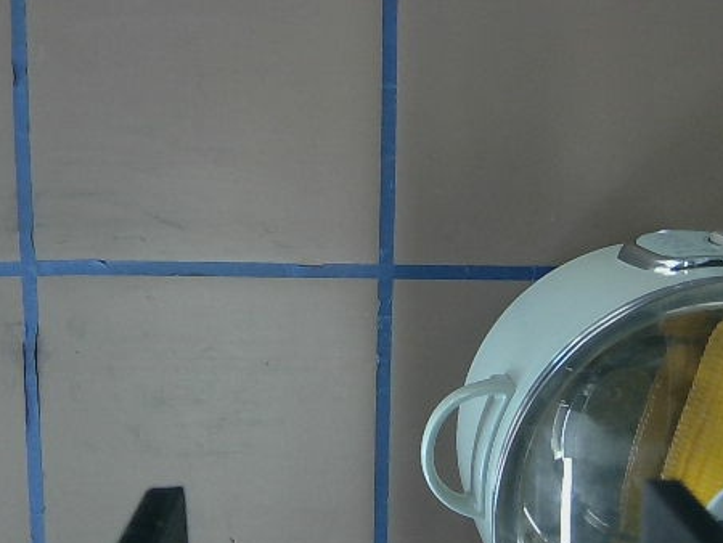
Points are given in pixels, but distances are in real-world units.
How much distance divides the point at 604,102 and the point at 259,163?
8.96 inches

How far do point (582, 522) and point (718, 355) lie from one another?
0.408 ft

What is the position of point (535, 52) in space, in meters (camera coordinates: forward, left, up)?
(0.471, -0.112, 0.141)

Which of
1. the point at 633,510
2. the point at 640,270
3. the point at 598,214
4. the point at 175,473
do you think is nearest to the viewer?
the point at 640,270

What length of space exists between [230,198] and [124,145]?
3.05 inches

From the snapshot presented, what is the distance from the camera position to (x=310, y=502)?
1.716 feet

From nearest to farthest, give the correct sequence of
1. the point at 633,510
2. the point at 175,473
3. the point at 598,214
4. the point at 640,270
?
the point at 640,270
the point at 633,510
the point at 598,214
the point at 175,473

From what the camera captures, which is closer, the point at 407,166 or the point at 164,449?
the point at 407,166

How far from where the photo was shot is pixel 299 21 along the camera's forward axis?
0.469 meters

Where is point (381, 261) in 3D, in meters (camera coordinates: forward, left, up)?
(0.495, -0.013, 0.007)

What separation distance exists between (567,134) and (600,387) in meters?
0.162

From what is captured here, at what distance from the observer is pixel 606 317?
369 millimetres

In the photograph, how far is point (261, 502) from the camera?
1.716ft

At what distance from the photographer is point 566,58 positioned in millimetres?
472

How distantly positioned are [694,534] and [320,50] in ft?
1.316

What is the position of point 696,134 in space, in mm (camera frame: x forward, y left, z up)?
(480, -217, 89)

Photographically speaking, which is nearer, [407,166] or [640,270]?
[640,270]

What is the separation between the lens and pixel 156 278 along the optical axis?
498mm

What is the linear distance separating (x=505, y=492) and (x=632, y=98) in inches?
10.35

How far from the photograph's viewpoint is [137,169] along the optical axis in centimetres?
48.5

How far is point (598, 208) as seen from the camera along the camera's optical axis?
0.488 metres

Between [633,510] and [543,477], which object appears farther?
[633,510]

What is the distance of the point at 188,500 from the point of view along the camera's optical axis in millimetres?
523
